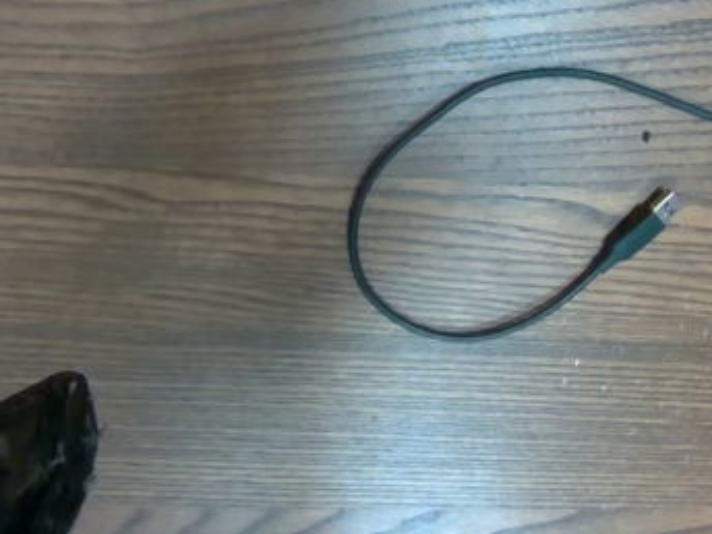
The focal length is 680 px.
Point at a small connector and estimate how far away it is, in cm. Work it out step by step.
Position in the image: (644, 224)
Edges: (599, 261), (676, 195)
Size in pixels = √((676 - 599)² + (261 - 195)²) = 101 px
Real size ≈ 4.7 cm
Distance = focal length × real size / size in pixels = 680 × 4.7 / 101 = 31.6 cm
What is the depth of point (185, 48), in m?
0.284
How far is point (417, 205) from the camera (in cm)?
30.4
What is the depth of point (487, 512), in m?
0.333
